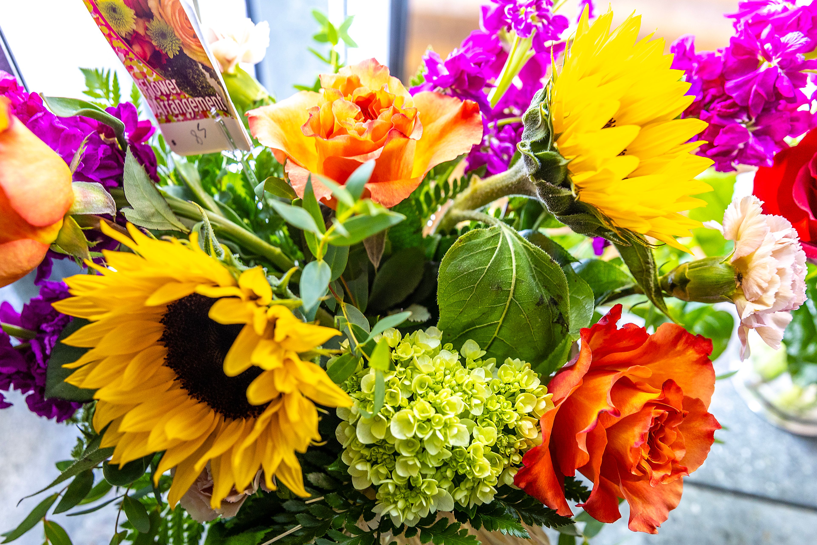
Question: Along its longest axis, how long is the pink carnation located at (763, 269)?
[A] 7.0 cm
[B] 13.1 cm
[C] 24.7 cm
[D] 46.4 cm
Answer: A

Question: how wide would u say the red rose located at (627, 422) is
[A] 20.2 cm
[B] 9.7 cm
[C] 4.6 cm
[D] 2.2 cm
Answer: B

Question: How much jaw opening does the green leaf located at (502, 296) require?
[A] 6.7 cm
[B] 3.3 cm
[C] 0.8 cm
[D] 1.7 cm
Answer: A

